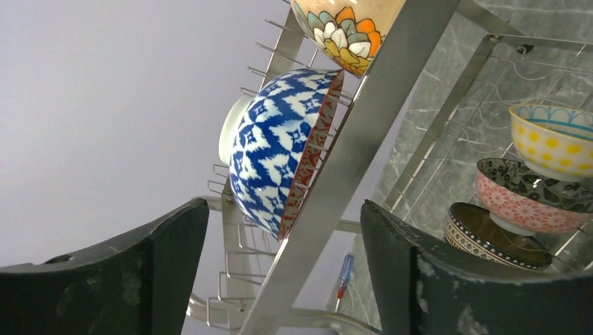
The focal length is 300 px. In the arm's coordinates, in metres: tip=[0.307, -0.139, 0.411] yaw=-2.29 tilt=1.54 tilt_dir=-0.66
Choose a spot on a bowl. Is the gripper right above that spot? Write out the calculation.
Bowl: at (565, 160)
Going straight down, the gripper lands: right of the picture
Offset right in the picture ≈ 0.036 m (measured in the arm's xy plane; from this camera angle, the point appears left of the landing spot)
Offset up in the picture ≈ 0.100 m
Picture right, in the arm's axes = (cos(yaw), sin(yaw)) = (cos(-2.29), sin(-2.29)) = (-0.659, -0.752)
Picture up, in the arm's axes = (-sin(yaw), cos(yaw)) = (0.752, -0.659)
Move = offset right * picture right + offset up * picture up = 0.036 * (-0.659, -0.752) + 0.100 * (0.752, -0.659) = (0.051, -0.093) m
Target = tip + move = (0.307, -0.139) + (0.051, -0.093) = (0.358, -0.232) m
Length of the move = sqrt(0.051^2 + (-0.093)^2) = 0.106 m
Lined up (within 0.02 m)? 0.106 >= 0.02, so no
